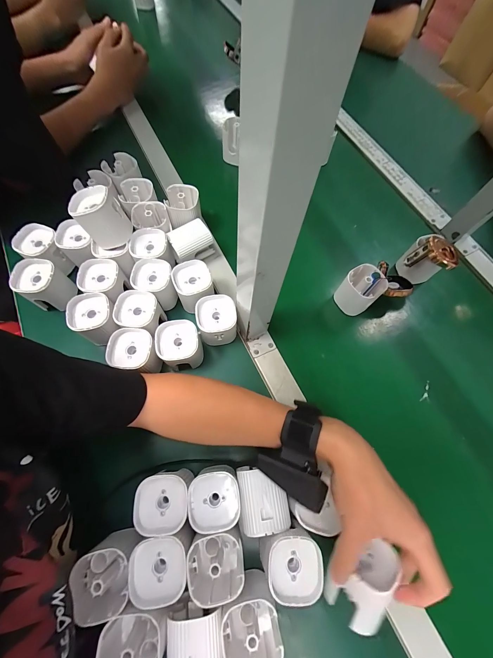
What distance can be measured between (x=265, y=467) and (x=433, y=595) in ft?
0.542

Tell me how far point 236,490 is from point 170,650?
5.48 inches

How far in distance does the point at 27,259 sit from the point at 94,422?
0.927 ft

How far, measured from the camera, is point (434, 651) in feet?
0.951

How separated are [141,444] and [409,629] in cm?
37.4

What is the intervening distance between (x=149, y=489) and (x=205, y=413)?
100 millimetres

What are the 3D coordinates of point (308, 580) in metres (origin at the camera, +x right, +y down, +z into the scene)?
(0.062, 0.251, 0.263)

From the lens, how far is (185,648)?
242 mm

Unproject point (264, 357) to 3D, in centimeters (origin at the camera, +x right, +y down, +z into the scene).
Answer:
(2.7, 4.4, 40.4)

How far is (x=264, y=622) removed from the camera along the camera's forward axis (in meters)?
0.284

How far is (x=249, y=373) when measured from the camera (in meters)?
0.399

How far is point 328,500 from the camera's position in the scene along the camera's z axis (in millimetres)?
291

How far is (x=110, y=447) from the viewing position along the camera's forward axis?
0.288m

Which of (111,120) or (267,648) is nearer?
(267,648)

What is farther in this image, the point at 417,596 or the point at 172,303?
the point at 172,303

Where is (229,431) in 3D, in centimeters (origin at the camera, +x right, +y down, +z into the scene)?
(-1.8, 11.1, 28.4)

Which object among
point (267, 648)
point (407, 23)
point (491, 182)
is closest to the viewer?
point (267, 648)

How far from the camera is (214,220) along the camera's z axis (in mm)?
505

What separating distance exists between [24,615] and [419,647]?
398 mm

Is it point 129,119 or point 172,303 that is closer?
point 172,303

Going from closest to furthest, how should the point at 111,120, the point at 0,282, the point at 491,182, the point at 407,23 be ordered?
the point at 491,182 < the point at 0,282 < the point at 111,120 < the point at 407,23

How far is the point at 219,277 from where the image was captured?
1.500 feet

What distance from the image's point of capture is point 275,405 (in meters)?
0.281
